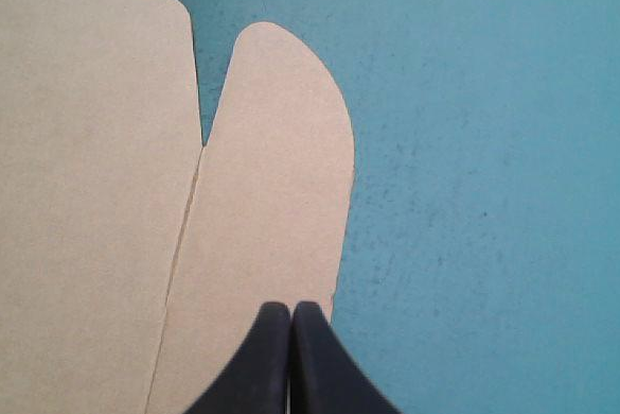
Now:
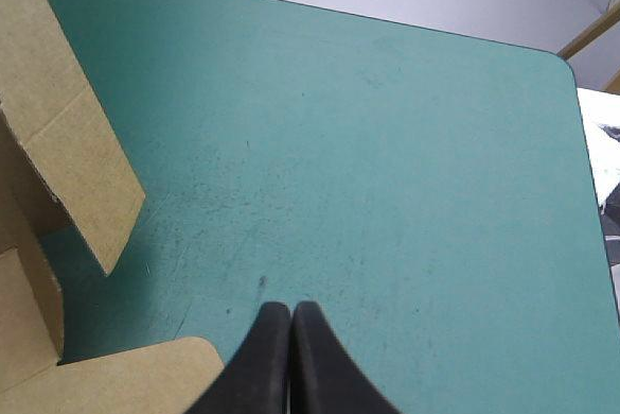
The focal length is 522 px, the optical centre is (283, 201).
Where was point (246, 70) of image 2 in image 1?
out of view
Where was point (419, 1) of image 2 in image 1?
out of view
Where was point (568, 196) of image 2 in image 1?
out of view
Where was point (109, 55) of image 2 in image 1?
out of view
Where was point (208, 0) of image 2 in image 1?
out of view
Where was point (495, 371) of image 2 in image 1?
[584, 290]
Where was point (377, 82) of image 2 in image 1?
out of view
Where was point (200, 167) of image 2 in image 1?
[198, 26]
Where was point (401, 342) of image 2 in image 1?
[461, 255]
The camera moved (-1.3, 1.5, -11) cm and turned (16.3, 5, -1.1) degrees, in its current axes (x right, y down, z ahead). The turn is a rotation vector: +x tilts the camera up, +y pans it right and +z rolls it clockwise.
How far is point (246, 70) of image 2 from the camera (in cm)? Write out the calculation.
Same point in image 1: out of view, so can't triangulate
Depth ~ 56.0 cm
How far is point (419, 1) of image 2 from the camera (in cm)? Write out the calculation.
Same point in image 1: out of view, so can't triangulate
Depth ~ 171.9 cm
